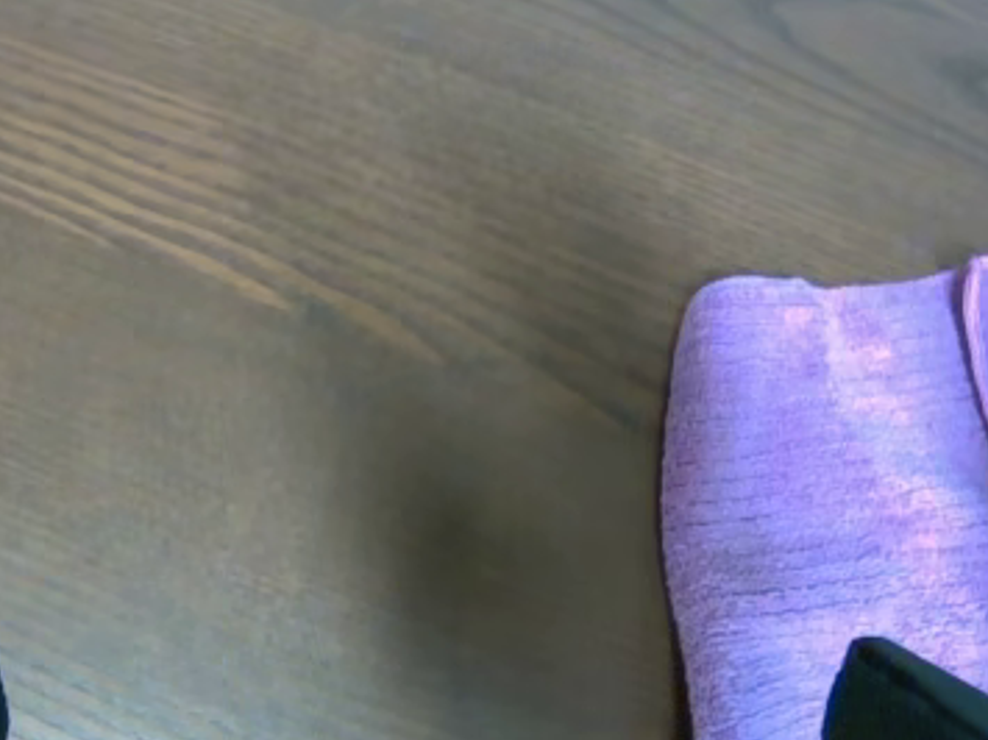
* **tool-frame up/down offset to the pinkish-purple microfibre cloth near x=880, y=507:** down 13.3 cm
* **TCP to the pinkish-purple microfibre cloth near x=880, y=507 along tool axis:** 22.2 cm
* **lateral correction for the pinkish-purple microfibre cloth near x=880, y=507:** right
